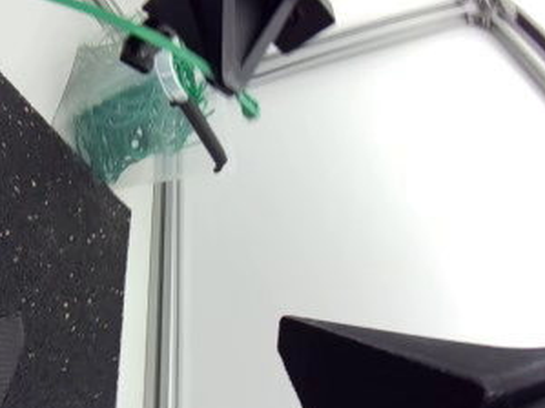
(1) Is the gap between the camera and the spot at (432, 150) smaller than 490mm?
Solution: nope
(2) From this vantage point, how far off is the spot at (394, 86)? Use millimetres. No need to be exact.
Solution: About 750mm from the camera.
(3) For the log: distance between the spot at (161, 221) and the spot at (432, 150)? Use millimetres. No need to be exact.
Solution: Straight line: 466mm.
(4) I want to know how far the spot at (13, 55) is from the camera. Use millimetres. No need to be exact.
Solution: Approximately 394mm.
